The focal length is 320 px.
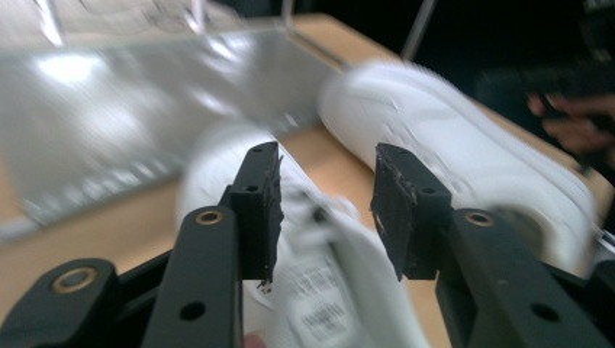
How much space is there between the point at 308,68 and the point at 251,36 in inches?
4.88

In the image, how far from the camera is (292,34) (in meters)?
0.589

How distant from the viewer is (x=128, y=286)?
67 millimetres

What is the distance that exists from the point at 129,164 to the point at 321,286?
20.7cm

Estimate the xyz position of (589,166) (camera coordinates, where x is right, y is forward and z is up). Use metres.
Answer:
(0.298, 0.328, 0.008)

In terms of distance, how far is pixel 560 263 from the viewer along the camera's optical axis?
225mm

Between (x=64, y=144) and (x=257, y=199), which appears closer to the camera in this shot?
(x=257, y=199)

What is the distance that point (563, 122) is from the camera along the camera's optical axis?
0.321m

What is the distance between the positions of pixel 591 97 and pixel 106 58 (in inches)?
20.79

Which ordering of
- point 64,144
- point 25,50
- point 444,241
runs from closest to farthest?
point 444,241 < point 64,144 < point 25,50

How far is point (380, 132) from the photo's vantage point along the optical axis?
0.297 metres

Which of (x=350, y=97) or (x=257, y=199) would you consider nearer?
(x=257, y=199)

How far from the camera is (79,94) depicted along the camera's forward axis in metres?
0.331

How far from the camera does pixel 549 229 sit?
23.2 centimetres

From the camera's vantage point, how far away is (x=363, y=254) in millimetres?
158

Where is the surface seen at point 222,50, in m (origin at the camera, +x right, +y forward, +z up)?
(-0.126, 0.474, 0.187)

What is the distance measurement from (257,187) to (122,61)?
0.407m

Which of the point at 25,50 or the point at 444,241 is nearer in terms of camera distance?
the point at 444,241

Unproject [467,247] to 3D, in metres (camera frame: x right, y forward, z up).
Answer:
(0.034, 0.065, -0.015)

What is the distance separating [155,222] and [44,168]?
4.17 inches

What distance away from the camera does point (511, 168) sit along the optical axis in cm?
25.2

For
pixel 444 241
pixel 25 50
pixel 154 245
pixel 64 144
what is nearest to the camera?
pixel 444 241

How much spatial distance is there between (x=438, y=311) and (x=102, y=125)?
34.6 cm
